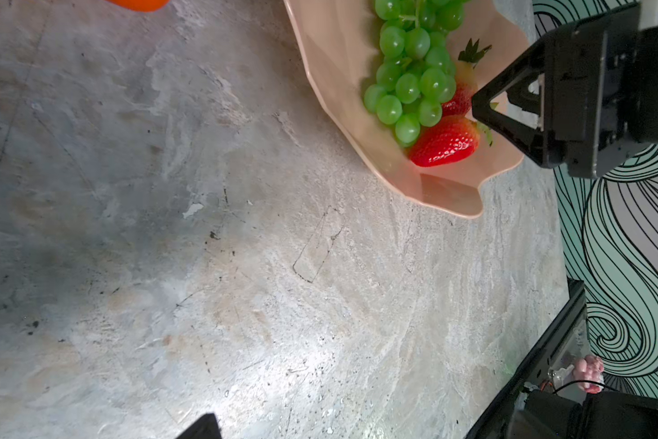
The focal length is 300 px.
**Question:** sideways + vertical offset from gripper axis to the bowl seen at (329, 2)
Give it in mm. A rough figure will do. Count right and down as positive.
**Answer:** (-25, -137)

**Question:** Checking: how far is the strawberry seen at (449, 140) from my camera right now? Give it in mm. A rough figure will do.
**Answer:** 229

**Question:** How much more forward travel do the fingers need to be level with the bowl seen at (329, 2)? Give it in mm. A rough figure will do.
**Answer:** 196

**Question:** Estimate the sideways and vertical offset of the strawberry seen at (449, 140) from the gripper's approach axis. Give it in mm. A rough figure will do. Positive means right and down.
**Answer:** (+63, -54)

